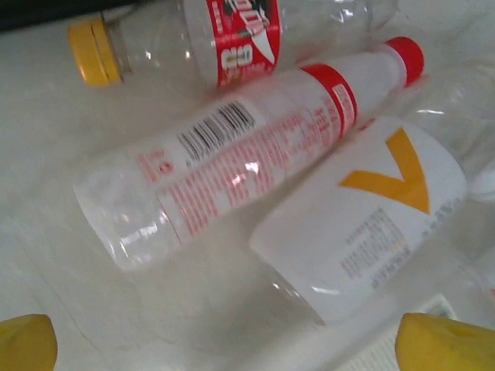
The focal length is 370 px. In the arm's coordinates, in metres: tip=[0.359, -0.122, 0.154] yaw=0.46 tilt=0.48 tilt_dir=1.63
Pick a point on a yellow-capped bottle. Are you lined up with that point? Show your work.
Yellow-capped bottle: pixel (228, 14)
Spot straight below the gripper: (180, 250)
Gap right in the picture ≈ 0.017 m
Gap up in the picture ≈ 0.112 m
Picture right, in the arm's axes = (cos(yaw), sin(yaw)) = (cos(0.46), sin(0.46)) = (0.896, 0.444)
Picture up, in the arm's axes = (-sin(yaw), cos(yaw)) = (-0.444, 0.896)
Move = gap right · picture right + gap up · picture up = 0.017 · (0.896, 0.444) + 0.112 · (-0.444, 0.896) = (-0.034, 0.108) m
New position = tip + move = (0.359, -0.122) + (-0.034, 0.108) = (0.325, -0.014) m
Length of the move = √((-0.034)² + 0.108²) = 0.113 m
Lined up (within 0.02 m)? 0.113 ≥ 0.02, so no
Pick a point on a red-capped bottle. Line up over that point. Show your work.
Red-capped bottle: pixel (238, 150)
Spot straight below the gripper: (180, 250)
Gap right in the picture ≈ 0.022 m
Gap up in the picture ≈ 0.054 m
Picture right, in the arm's axes = (cos(yaw), sin(yaw)) = (cos(0.46), sin(0.46)) = (0.896, 0.444)
Picture up, in the arm's axes = (-sin(yaw), cos(yaw)) = (-0.444, 0.896)
Move = gap right · picture right + gap up · picture up = 0.022 · (0.896, 0.444) + 0.054 · (-0.444, 0.896) = (-0.004, 0.058) m
New position = tip + move = (0.359, -0.122) + (-0.004, 0.058) = (0.355, -0.064) m
Length of the move = √((-0.004)² + 0.058²) = 0.058 m
Lined up before the move (within 0.02 m)? 0.058 ≥ 0.02, so no
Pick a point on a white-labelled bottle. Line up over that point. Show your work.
White-labelled bottle: pixel (365, 216)
Spot straight below the gripper: (180, 250)
Gap right in the picture ≈ 0.080 m
Gap up in the picture ≈ 0.023 m
Picture right, in the arm's axes = (cos(yaw), sin(yaw)) = (cos(0.46), sin(0.46)) = (0.896, 0.444)
Picture up, in the arm's axes = (-sin(yaw), cos(yaw)) = (-0.444, 0.896)
Move = gap right · picture right + gap up · picture up = 0.080 · (0.896, 0.444) + 0.023 · (-0.444, 0.896) = (0.061, 0.056) m
New position = tip + move = (0.359, -0.122) + (0.061, 0.056) = (0.420, -0.066) m
Length of the move = √(0.061² + 0.056²) = 0.083 m
Lined up before the move (within 0.02 m)? 0.083 ≥ 0.02, so no
